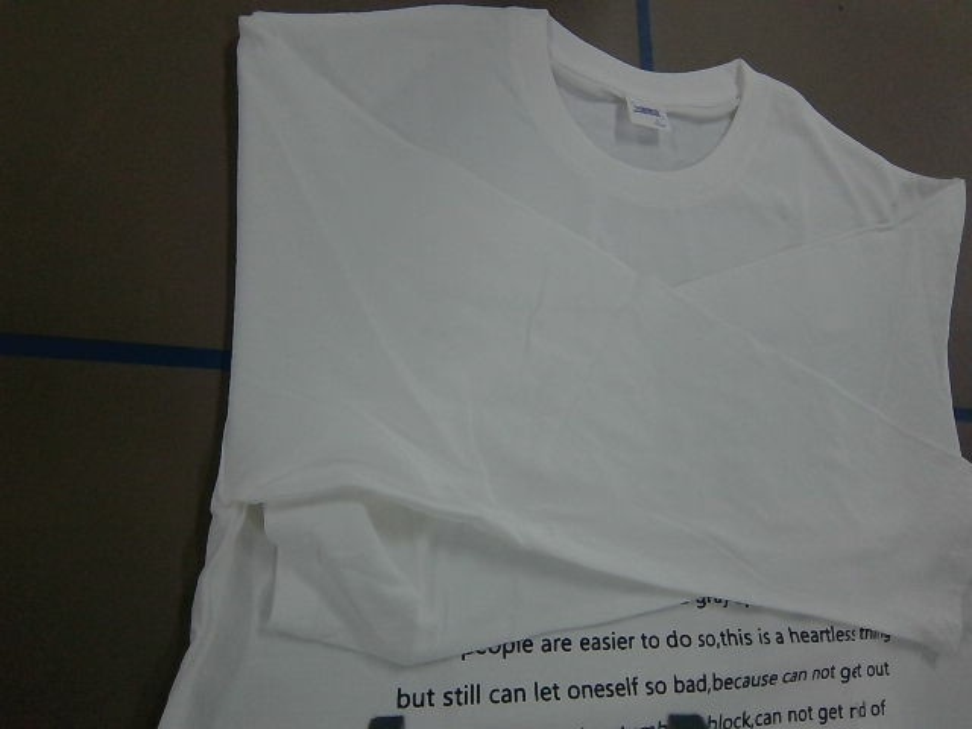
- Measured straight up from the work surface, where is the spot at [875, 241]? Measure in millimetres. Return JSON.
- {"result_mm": 0}
